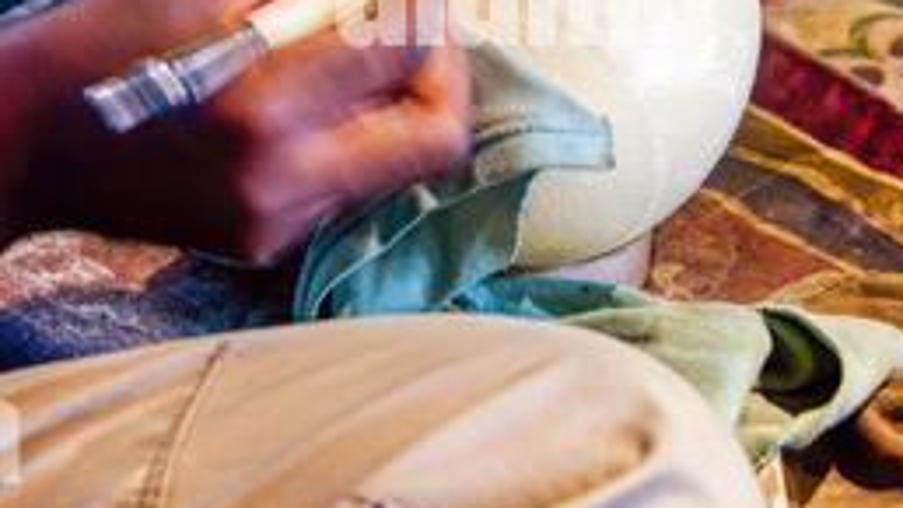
I want to know how far the green cloth located at (477, 264) is from the camera. (Unit: millimeters) No need to be exact. Number only.
1338
Distance from camera to the wooden handle of tool located at (323, 1): does it exceed 2000 millimeters? True or false?
False.
Judging by depth only, is the surface at (614, 460) nearer to the viewer than the ostrich egg shell located at (621, 47)? True or false?
True.
From the camera, how far is the surface at (75, 152)? (Unit: millimeters) No need to be exact. Number only.
1162
